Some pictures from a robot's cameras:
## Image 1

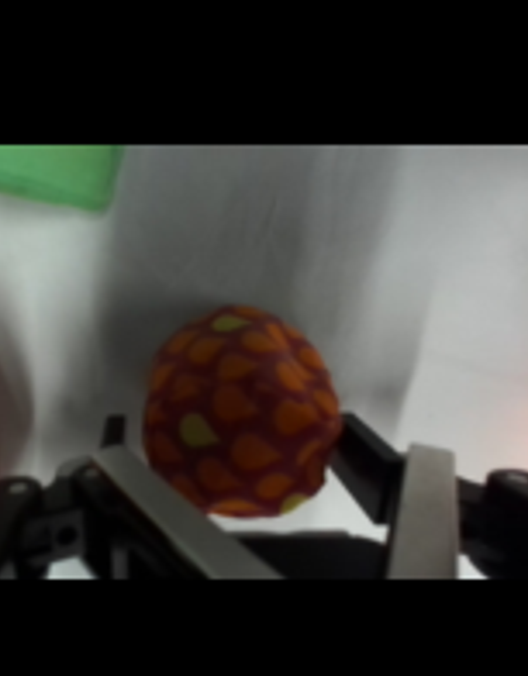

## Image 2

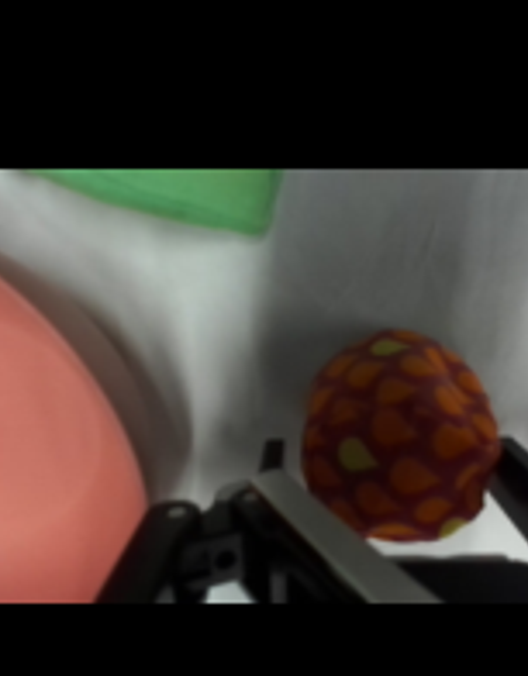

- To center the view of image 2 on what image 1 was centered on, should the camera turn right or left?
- Right
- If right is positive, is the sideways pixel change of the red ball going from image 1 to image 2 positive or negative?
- Positive
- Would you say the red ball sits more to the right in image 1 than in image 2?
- No
